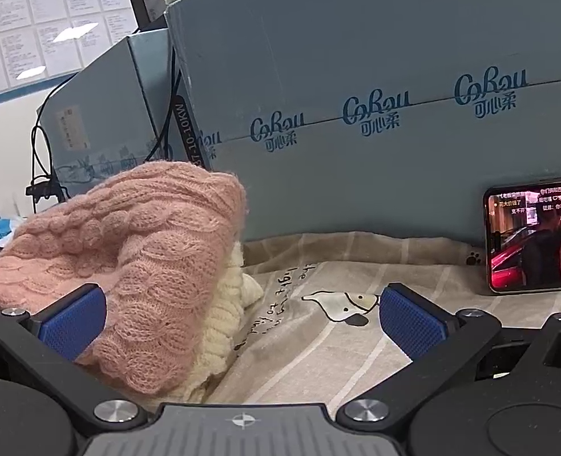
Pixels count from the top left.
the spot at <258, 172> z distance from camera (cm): 36
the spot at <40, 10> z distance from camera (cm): 180
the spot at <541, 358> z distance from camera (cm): 7
